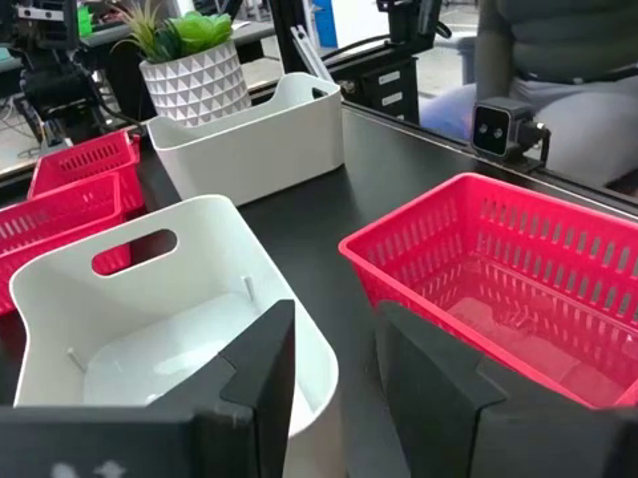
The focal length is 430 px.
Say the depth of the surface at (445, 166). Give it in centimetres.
49.8 centimetres

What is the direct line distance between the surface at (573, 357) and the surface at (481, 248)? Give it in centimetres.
10.1 centimetres

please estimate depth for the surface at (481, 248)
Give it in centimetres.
33.9 centimetres

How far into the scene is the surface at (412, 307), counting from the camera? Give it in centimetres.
24.4 centimetres

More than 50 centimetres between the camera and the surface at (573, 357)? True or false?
False

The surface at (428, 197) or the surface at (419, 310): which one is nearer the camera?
The surface at (419, 310)

